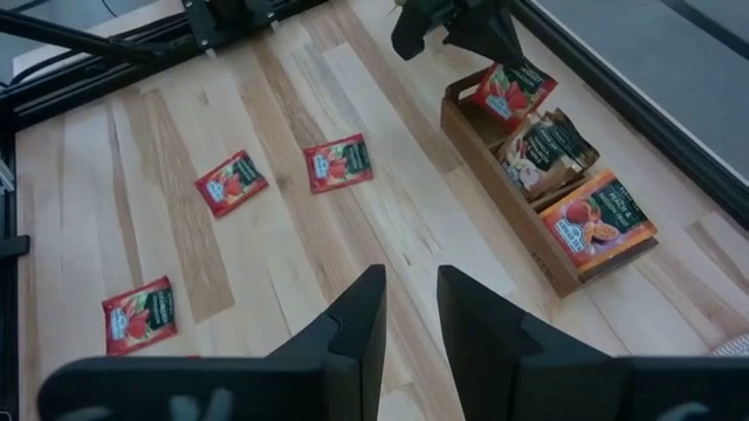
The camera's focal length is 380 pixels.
Q1. To approach the red square strawberry tea sachet at x=232, y=183 from its side facing toward the gripper, should you come in from the left or right, in the camera's view?
A1. right

Q2. If this photo were rotated 90 degrees counterclockwise, would the red square strawberry tea sachet at x=232, y=183 end up nearer the bottom or top?
A2. bottom

